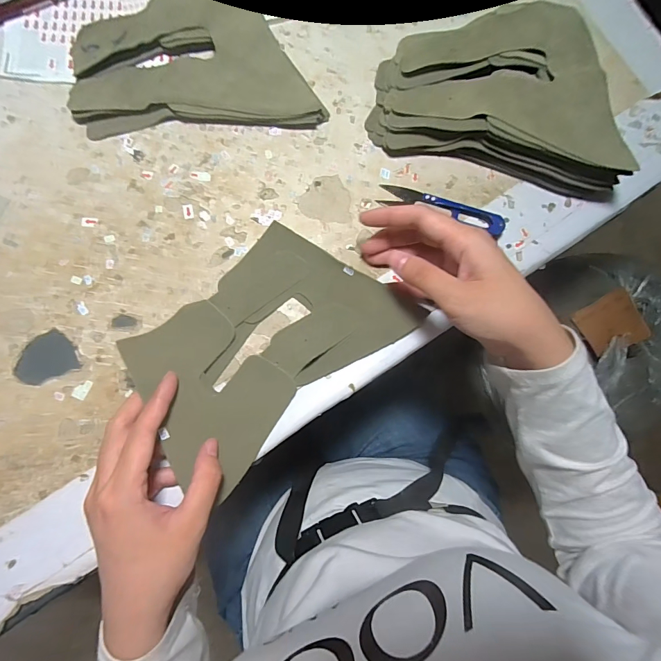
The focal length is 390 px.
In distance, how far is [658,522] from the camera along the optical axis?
276 millimetres

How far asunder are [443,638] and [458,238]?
21.1 centimetres

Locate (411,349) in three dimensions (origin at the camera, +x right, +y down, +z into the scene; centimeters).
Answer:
(6.4, 1.5, 30.3)

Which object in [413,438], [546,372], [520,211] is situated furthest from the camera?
[413,438]

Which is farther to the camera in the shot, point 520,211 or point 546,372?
point 520,211

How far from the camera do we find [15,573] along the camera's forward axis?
0.256 metres

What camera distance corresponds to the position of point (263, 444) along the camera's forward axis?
11.17 inches

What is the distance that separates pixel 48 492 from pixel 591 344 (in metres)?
0.669

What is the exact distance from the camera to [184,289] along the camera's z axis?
0.981 ft

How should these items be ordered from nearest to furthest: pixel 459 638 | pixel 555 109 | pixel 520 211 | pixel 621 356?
pixel 459 638
pixel 555 109
pixel 520 211
pixel 621 356

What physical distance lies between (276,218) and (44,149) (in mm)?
184

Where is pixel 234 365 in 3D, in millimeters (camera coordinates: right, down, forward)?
(-73, 27, 292)

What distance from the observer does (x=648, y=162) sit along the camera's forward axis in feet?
1.126

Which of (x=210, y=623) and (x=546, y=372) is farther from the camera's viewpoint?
(x=210, y=623)

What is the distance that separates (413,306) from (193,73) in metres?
0.252

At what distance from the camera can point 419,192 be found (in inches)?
12.75

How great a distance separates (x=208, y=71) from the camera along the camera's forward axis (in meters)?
0.311

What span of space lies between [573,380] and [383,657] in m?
0.183

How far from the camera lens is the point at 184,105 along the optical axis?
0.310 m

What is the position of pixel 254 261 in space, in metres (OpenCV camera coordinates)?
(-0.058, -0.053, 0.300)

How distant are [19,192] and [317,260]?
0.760 feet

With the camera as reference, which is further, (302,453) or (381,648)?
(302,453)

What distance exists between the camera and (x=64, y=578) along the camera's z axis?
10.21 inches
